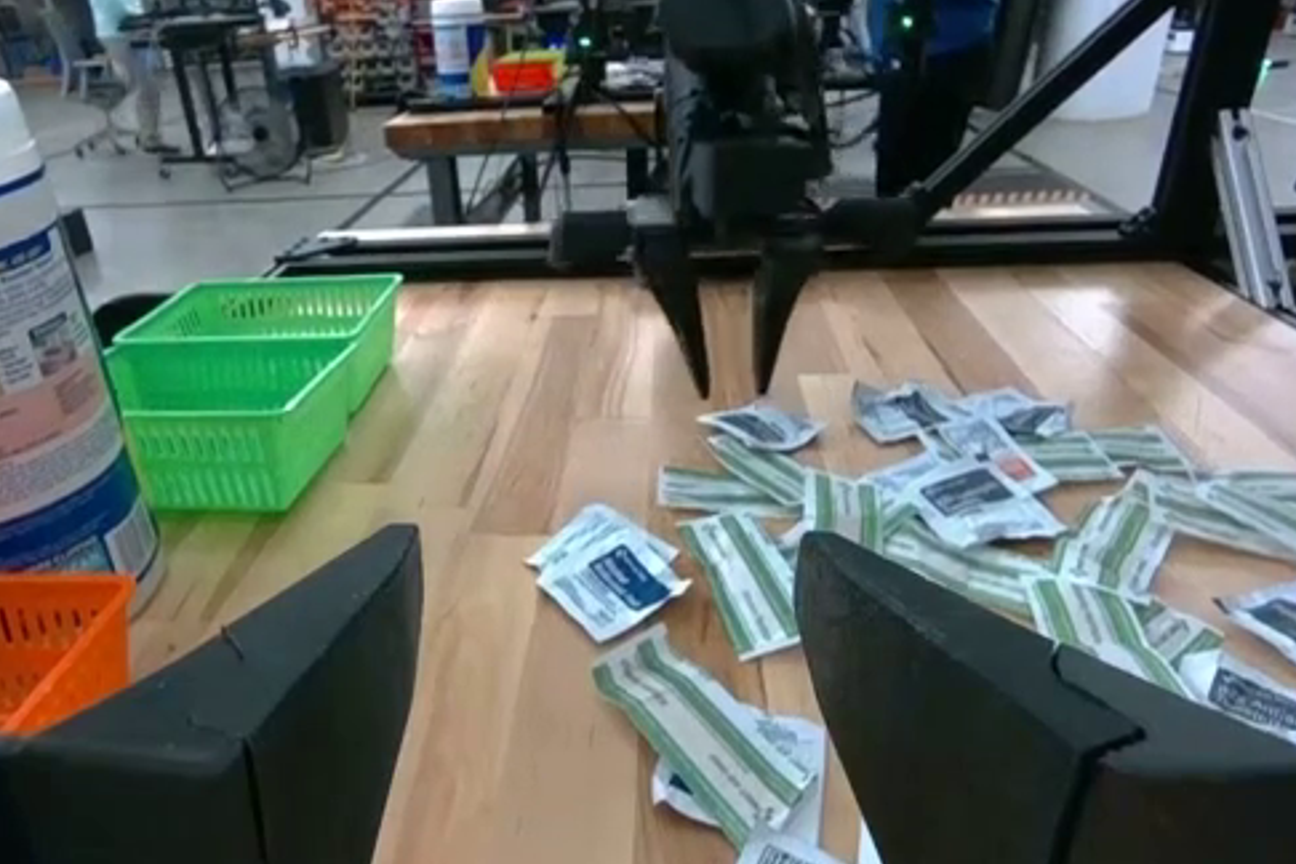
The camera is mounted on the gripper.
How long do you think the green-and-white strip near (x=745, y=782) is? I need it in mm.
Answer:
85 mm
